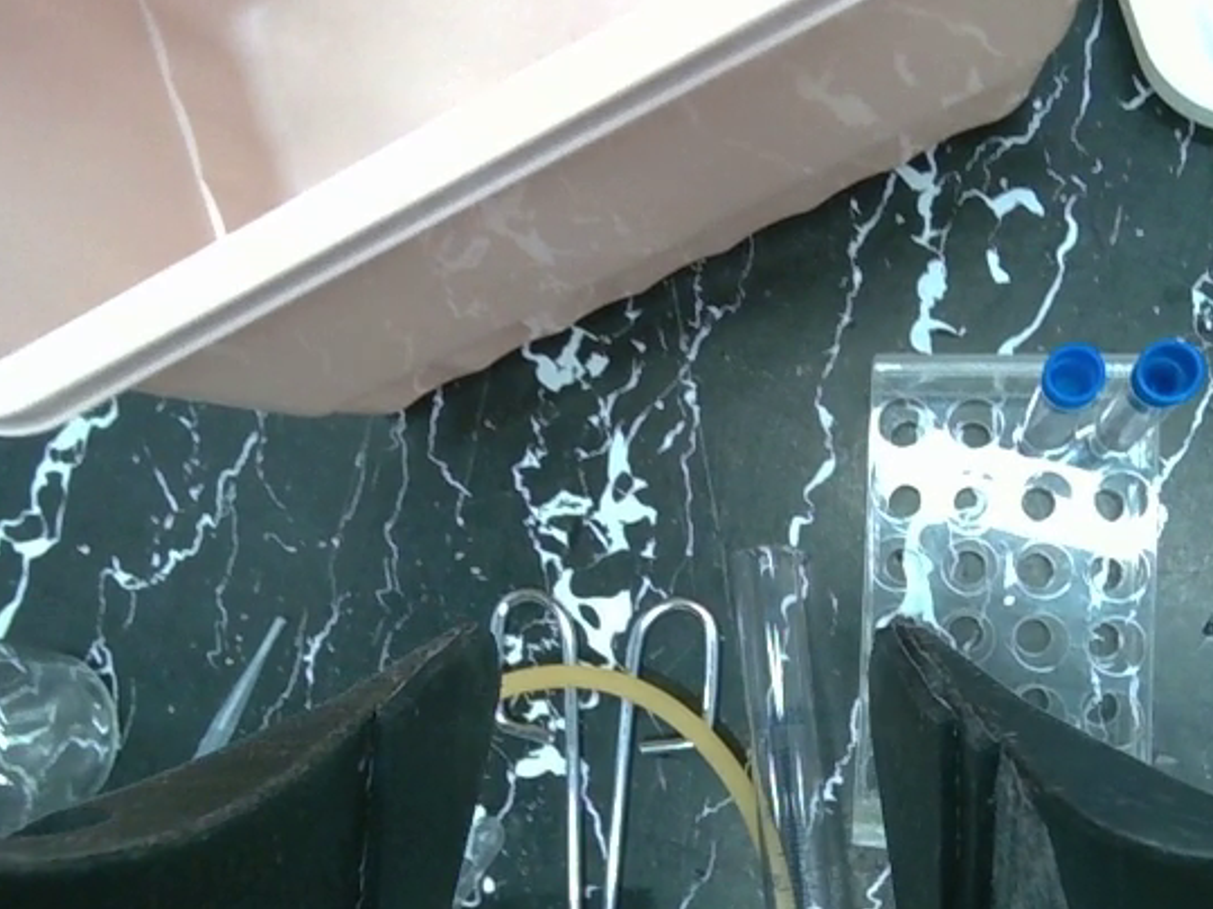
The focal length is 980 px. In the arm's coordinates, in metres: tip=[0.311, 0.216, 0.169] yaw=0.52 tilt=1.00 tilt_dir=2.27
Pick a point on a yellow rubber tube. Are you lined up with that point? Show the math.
Yellow rubber tube: pixel (550, 678)
Spot straight below the gripper: (830, 634)
Gap right in the picture ~ -0.086 m
Gap up in the picture ~ -0.013 m
Picture right, in the arm's axes = (cos(yaw), sin(yaw)) = (cos(0.52), sin(0.52)) = (0.868, 0.497)
Picture up, in the arm's axes = (-sin(yaw), cos(yaw)) = (-0.497, 0.868)
Move = gap right * picture right + gap up * picture up = -0.086 * (0.868, 0.497) + (-0.013) * (-0.497, 0.868) = (-0.068, -0.054) m
Goal = tip + move = (0.311, 0.216) + (-0.068, -0.054) = (0.243, 0.162) m
Length of the move = sqrt((-0.068)**2 + (-0.054)**2) = 0.087 m
Lined up (within 0.02 m)? 0.087 >= 0.02, so no
